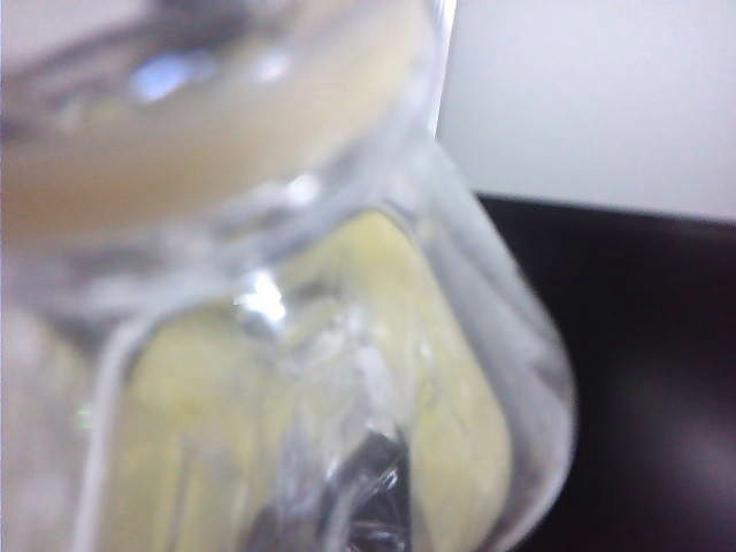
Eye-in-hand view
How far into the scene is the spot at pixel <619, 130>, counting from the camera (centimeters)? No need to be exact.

approximately 30 cm

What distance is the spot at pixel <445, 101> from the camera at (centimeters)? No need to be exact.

approximately 32 cm

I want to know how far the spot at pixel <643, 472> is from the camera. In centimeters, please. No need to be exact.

approximately 20 cm

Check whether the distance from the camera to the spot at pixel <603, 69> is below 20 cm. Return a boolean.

false

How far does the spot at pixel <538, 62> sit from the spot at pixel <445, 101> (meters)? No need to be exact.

approximately 0.06 m

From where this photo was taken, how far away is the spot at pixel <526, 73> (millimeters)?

approximately 310 mm

